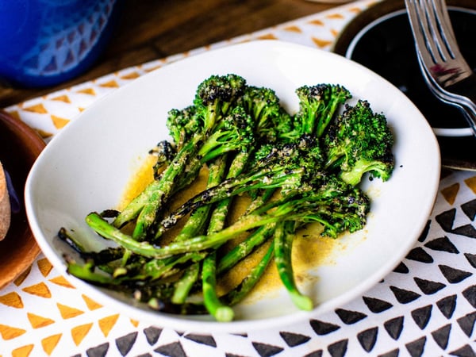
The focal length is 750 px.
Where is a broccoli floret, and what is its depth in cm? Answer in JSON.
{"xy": [262, 177], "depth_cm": 43.9}
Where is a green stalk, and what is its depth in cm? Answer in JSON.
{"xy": [287, 265], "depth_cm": 40.1}
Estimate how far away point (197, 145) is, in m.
0.46
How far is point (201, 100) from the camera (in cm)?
46.9
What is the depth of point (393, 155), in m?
0.45
